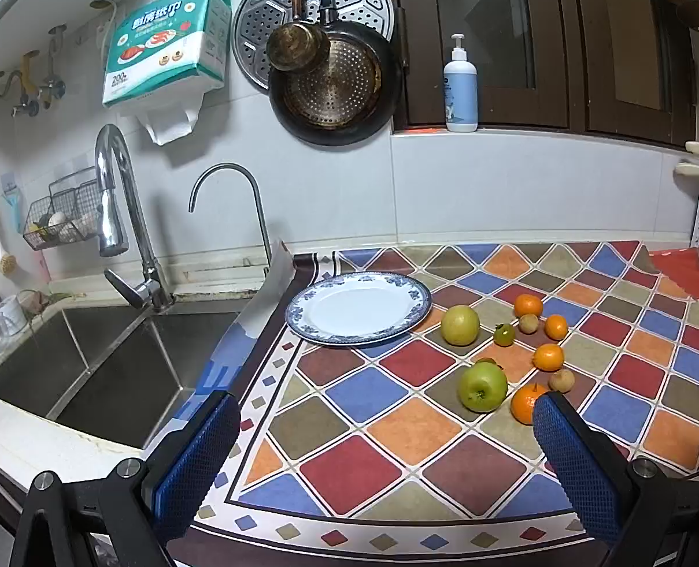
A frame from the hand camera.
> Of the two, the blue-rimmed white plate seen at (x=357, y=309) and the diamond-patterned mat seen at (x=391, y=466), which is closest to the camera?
The diamond-patterned mat.
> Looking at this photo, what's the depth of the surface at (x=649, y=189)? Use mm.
535 millimetres.
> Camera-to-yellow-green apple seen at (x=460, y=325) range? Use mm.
413 millimetres.
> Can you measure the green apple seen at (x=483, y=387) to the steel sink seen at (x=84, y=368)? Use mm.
648 millimetres.
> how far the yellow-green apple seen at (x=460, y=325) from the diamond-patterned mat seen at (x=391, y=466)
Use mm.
199 millimetres.
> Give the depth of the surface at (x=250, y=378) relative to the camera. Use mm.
421 millimetres.
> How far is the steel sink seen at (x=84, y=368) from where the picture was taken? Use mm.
504 millimetres.
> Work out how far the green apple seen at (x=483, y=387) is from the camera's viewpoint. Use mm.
307 millimetres.
